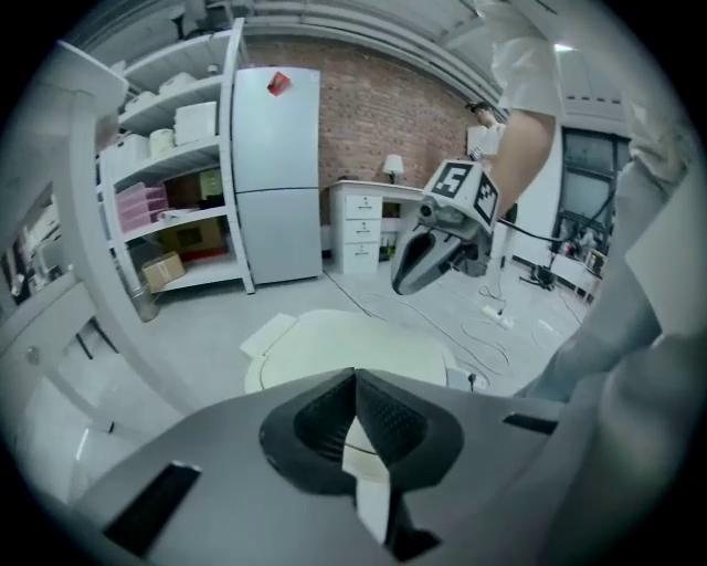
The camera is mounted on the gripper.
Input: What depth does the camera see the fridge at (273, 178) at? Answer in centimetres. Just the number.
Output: 87.8
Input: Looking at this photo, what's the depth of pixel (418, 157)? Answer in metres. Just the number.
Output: 1.704
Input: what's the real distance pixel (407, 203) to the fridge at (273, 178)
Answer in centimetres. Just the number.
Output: 138.7
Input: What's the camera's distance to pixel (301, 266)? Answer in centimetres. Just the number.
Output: 121.2
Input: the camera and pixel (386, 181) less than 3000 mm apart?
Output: Yep.
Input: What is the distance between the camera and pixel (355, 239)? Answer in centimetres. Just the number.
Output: 132.5
